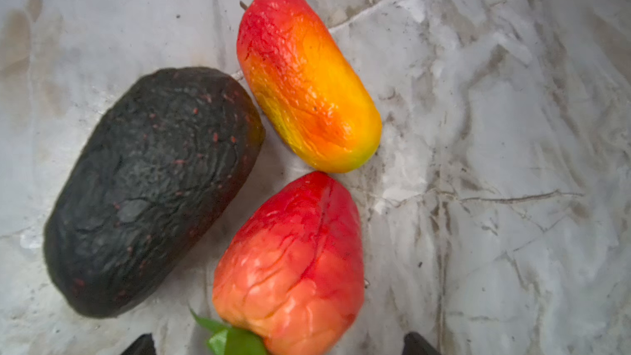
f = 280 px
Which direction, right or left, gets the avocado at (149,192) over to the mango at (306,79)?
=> right
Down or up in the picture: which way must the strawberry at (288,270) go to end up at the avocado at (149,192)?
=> up
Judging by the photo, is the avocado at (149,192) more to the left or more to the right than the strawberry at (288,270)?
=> left
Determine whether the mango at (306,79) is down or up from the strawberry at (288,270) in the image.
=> up
